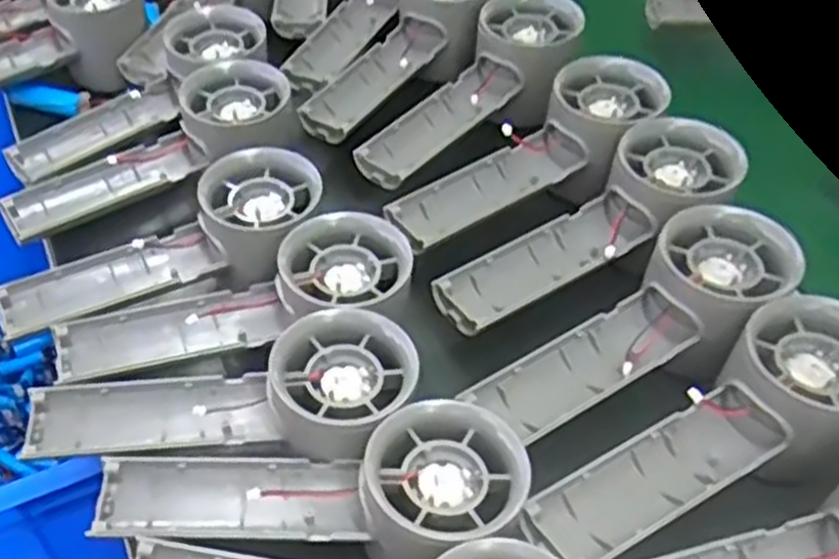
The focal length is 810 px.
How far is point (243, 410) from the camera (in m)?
0.307
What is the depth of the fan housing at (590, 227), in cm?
37.8
